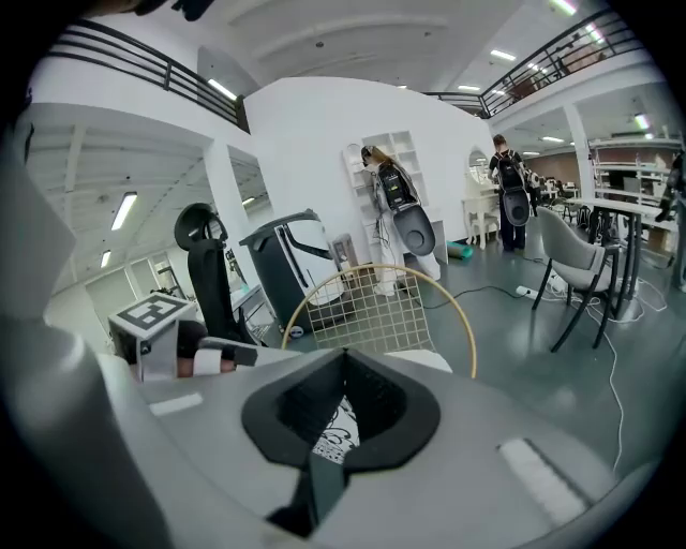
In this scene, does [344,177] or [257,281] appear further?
[344,177]

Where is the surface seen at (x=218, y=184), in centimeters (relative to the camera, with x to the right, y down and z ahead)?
(-142.9, -96.3, 142.0)

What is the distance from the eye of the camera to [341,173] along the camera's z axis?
2.072 metres

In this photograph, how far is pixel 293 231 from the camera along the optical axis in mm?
1215

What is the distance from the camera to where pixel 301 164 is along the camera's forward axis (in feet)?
6.854

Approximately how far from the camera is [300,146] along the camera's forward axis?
1999 mm

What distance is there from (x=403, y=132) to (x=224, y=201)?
2.367 metres

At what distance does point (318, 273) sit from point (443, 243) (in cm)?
158.0

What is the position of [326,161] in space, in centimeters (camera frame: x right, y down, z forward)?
(-27.0, -154.9, 203.9)

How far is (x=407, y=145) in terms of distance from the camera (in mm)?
1802

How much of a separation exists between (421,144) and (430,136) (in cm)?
19.8

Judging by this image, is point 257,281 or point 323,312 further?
point 257,281

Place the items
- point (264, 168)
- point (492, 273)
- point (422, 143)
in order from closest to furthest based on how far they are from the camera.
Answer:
1. point (492, 273)
2. point (422, 143)
3. point (264, 168)

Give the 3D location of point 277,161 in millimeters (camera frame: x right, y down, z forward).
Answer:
(-1046, -1675, 2104)

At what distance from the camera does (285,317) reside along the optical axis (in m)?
1.362

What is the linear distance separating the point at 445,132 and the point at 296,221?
8.253ft

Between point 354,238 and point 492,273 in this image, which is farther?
point 354,238

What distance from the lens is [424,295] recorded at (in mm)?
1434

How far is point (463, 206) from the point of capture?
2.066 metres

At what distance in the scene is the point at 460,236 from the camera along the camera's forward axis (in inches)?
87.93

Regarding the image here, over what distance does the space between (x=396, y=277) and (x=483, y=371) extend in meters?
1.110

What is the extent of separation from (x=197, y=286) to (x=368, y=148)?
5.509 ft

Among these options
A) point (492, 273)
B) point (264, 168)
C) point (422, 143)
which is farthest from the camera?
point (264, 168)
